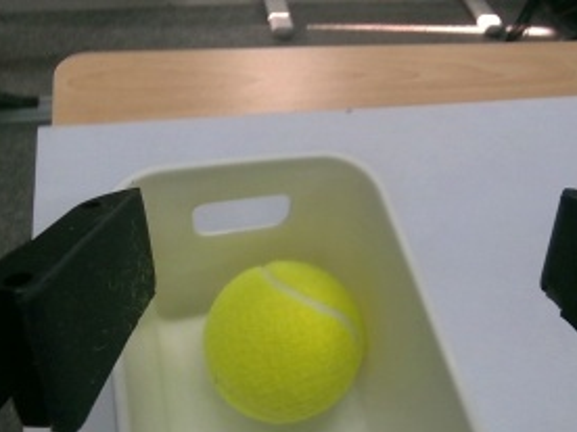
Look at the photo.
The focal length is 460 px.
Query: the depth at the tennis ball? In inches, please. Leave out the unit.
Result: 6.8
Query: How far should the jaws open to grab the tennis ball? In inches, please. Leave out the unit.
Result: 2.5
